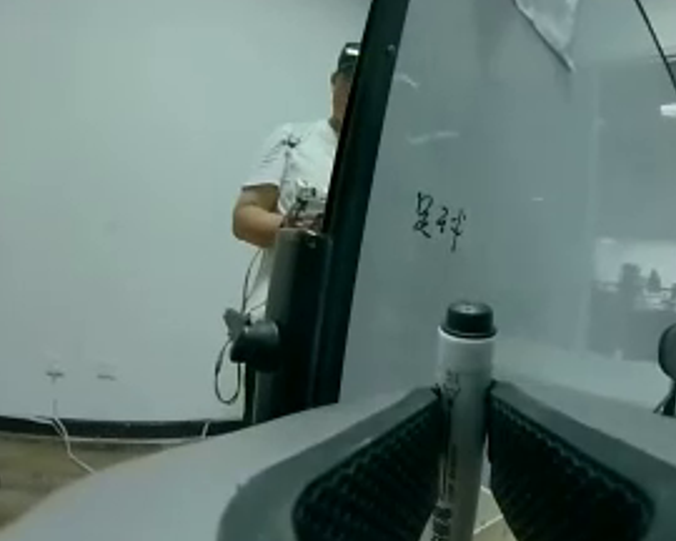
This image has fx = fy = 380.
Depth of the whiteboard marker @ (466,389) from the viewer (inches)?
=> Approximately 4.1 in.
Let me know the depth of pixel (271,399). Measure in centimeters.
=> 18.7 cm.
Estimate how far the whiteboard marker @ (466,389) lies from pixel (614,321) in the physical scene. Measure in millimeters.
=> Somewhere around 504 mm.
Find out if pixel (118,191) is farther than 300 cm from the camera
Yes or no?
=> No
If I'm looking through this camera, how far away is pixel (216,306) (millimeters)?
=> 2146 mm or so.
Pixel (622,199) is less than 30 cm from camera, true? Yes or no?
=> No
